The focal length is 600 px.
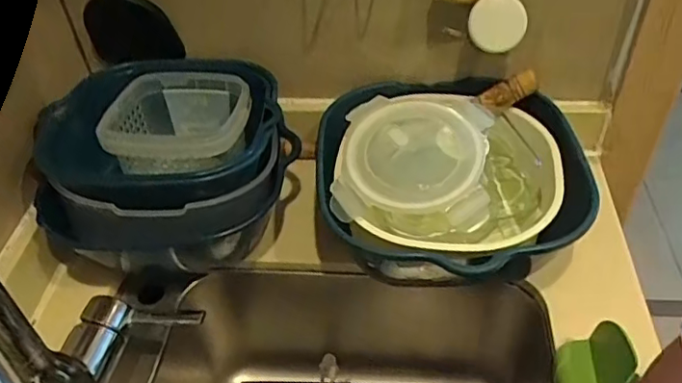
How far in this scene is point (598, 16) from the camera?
602 millimetres

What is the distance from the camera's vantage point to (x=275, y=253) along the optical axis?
2.000 feet

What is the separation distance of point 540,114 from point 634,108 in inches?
5.14

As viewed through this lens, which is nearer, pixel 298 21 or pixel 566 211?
pixel 566 211

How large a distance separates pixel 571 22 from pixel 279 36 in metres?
0.309

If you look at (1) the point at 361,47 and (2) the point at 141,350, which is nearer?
(2) the point at 141,350

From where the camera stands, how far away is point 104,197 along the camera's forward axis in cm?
51.3

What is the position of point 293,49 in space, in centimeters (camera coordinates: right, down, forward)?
(-5.5, -16.3, 68.2)

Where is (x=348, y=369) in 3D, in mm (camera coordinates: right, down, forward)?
(9, 213, 714)

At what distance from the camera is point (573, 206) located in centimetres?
52.9

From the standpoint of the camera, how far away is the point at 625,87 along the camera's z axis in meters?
0.628

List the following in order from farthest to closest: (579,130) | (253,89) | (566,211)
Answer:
(579,130), (253,89), (566,211)

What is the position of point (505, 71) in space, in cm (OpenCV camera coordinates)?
(17.9, -13.1, 64.8)

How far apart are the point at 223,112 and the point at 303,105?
0.099 metres

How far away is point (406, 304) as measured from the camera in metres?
0.747

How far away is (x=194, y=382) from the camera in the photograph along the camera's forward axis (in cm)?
66.7

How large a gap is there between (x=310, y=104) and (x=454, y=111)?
18.8 cm

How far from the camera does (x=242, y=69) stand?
605 mm

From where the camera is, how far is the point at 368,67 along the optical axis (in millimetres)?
674

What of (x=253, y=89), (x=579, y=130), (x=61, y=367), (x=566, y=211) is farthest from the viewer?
(x=579, y=130)

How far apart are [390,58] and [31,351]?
0.453 meters

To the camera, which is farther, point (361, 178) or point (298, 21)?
point (298, 21)

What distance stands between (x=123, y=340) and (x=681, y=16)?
58.4cm
